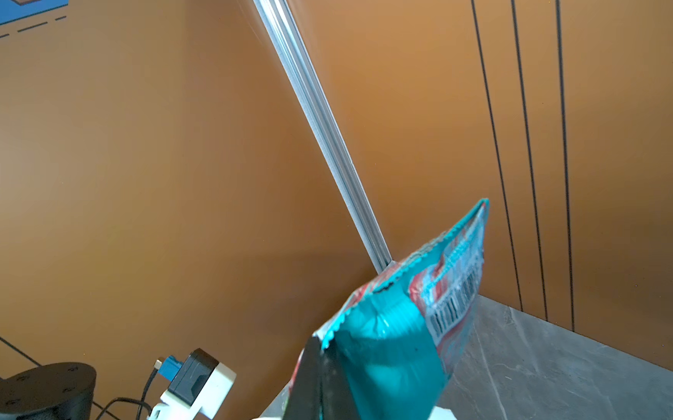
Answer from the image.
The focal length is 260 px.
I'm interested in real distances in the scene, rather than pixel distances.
I'd like to know the distance between pixel [235, 341] and pixel [110, 1].
62.1cm
ok so pixel [21, 187] and pixel [350, 182], which one is further away from the camera in this shot
Pixel [350, 182]
which of pixel [110, 1] and pixel [235, 341] does the camera see from farther away
Pixel [235, 341]
Compute the norm of the vector from pixel [509, 231] to pixel [350, 182].
35.1cm
depth from camera for pixel [82, 157]
37.5cm
Depth estimate for pixel [509, 231], please.
45.4cm
Report the depth value at pixel [252, 108].
52.0cm
